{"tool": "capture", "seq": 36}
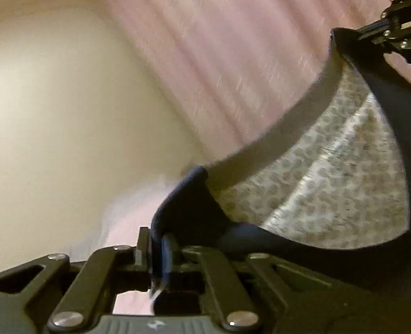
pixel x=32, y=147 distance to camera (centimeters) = 146
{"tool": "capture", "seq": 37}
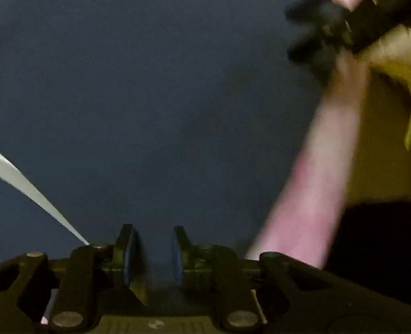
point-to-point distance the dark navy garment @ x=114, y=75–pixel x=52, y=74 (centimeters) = 5
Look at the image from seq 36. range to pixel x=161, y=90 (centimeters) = 181
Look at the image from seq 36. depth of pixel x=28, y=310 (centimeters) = 6
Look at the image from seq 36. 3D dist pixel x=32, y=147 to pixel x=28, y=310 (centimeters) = 168
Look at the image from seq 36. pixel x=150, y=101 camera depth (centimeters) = 178
